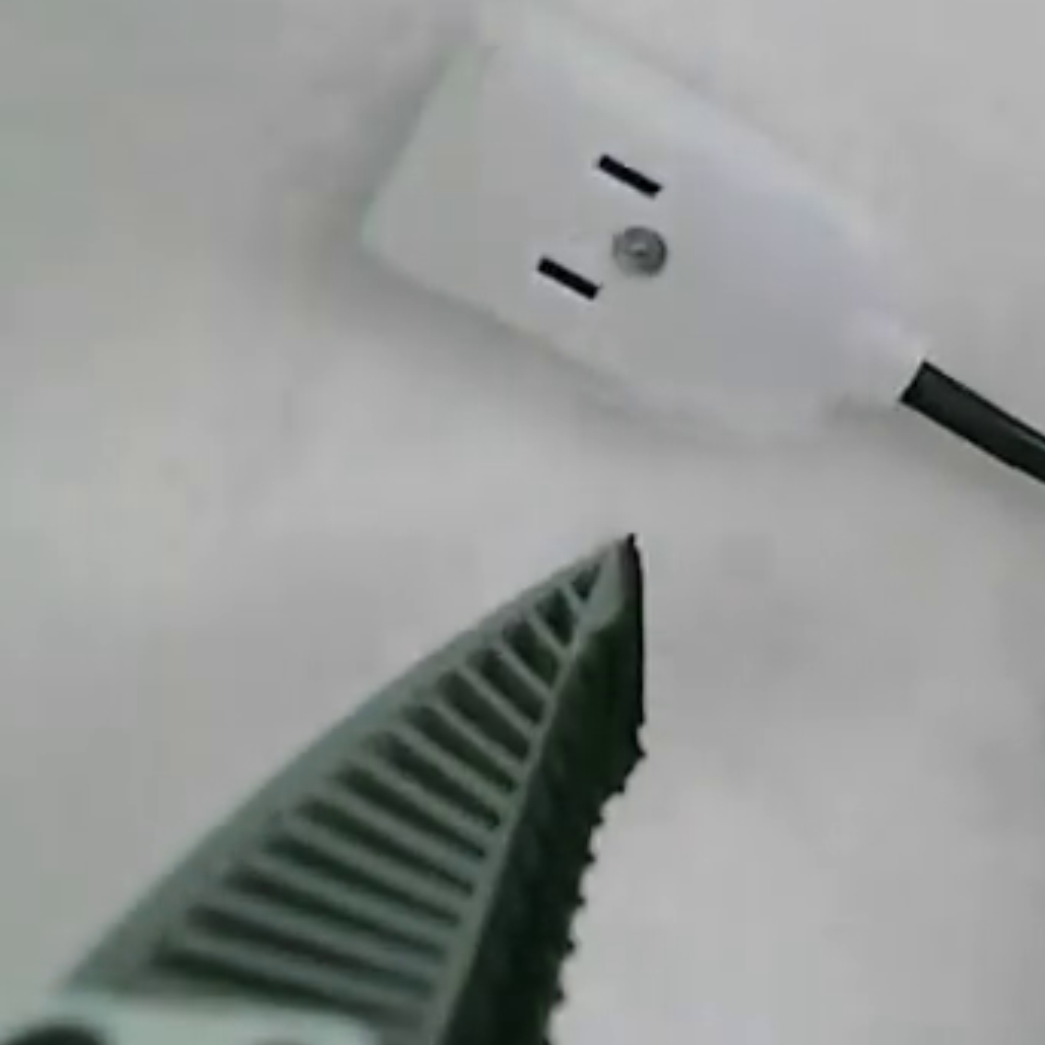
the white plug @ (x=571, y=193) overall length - 5.3 centimeters
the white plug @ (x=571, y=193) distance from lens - 12.2 centimeters
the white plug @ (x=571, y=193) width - 2.6 centimeters
